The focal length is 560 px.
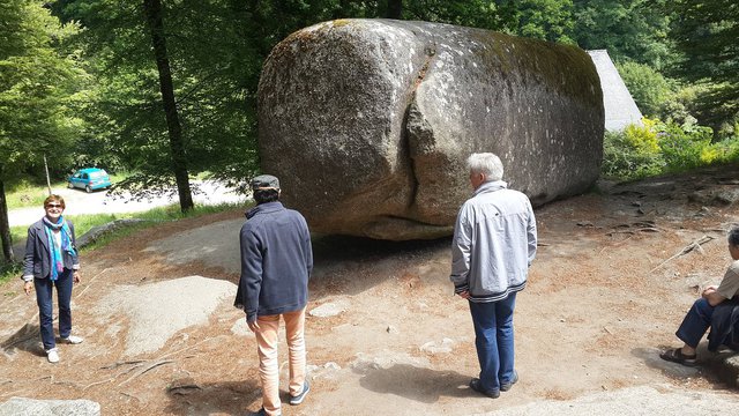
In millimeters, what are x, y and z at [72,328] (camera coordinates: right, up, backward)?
(-3786, -1536, -7082)

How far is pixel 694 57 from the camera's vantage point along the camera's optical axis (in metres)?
11.2

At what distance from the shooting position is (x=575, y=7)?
165ft

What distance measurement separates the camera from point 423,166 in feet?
21.9

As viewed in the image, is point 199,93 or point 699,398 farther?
point 199,93

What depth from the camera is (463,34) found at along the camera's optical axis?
755cm

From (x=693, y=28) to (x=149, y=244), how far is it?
11.1 metres

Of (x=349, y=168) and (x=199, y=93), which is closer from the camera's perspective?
(x=349, y=168)

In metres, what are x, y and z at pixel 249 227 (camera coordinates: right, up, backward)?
(-0.90, -0.14, -4.20)

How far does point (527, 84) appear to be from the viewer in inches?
317

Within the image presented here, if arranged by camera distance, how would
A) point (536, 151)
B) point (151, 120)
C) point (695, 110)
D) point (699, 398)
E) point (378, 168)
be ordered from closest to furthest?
1. point (699, 398)
2. point (378, 168)
3. point (536, 151)
4. point (695, 110)
5. point (151, 120)

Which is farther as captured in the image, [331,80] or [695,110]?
[695,110]

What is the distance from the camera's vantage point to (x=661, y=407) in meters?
3.94

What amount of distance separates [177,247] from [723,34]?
10686mm

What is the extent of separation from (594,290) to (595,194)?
12.9ft

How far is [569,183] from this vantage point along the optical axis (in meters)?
9.42

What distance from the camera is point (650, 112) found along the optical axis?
36719mm

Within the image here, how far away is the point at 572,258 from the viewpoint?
24.1 ft

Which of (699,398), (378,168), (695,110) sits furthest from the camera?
(695,110)

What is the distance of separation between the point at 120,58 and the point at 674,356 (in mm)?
13683

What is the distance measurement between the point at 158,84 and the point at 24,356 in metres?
10.9

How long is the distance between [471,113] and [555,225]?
270 centimetres

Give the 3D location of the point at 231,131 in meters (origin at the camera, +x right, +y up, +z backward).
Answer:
(-3.60, 2.00, -14.50)
